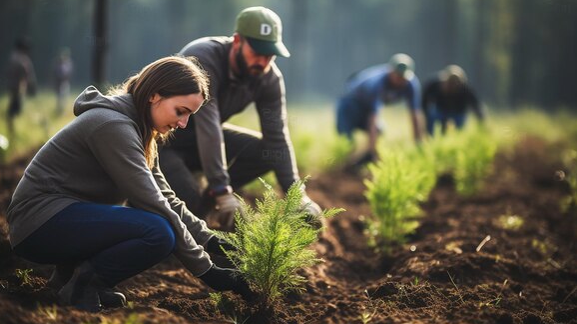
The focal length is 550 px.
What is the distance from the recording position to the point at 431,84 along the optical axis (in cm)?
967

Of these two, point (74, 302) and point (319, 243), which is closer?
point (74, 302)

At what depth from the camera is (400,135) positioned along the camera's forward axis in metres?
13.7

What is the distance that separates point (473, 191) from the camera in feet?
21.9

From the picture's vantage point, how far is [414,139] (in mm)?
8722

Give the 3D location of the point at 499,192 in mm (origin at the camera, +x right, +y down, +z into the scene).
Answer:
(2692, 388, 7095)

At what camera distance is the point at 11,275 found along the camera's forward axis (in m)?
3.08

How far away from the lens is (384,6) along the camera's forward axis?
46.6 m

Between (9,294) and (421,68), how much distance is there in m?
44.0

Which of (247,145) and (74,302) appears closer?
(74,302)

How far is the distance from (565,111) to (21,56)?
21.9m

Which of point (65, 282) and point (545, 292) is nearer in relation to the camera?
point (65, 282)

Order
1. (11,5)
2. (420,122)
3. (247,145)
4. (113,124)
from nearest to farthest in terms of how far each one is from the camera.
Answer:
(113,124)
(247,145)
(420,122)
(11,5)

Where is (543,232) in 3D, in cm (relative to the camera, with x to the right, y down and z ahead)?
(242, 67, 528)

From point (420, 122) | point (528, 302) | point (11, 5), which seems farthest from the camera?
point (11, 5)

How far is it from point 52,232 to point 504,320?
2.32 meters

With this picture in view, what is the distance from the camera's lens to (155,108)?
2773 mm

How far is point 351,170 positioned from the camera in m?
9.07

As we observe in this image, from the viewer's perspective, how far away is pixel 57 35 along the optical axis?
45.2 m

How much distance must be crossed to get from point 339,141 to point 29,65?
9.22 metres

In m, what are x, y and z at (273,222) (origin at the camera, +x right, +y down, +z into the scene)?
(-0.08, 0.31, 2.83)

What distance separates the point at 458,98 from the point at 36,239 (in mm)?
8174

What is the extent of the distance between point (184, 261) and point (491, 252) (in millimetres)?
2500
